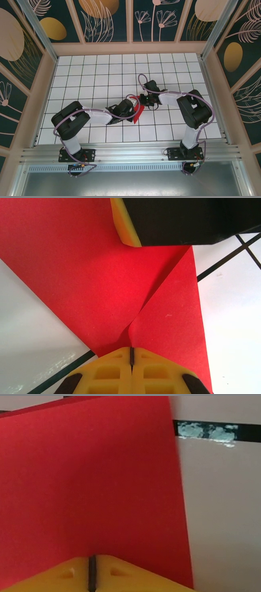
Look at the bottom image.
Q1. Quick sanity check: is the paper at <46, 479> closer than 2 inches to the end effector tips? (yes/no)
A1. Yes

